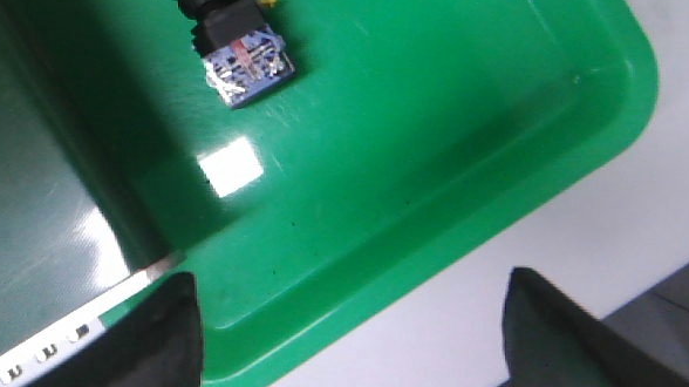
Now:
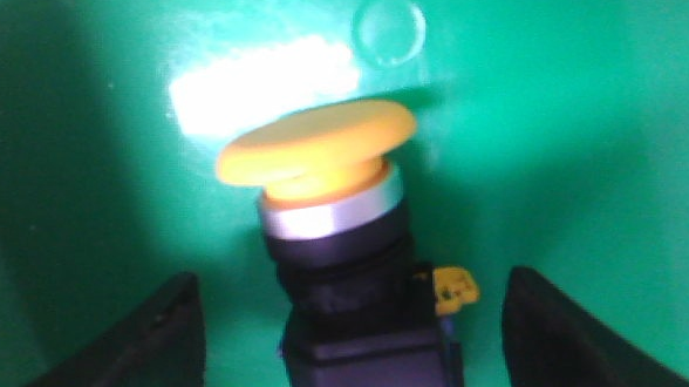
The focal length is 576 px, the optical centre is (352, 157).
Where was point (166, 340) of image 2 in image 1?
on the gripper
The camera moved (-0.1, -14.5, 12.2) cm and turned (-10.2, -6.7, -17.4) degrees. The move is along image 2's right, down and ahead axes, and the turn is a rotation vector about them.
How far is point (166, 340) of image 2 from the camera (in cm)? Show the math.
Match in image 1: it moves with the camera, so can't triangulate
Depth: about 9.5 cm
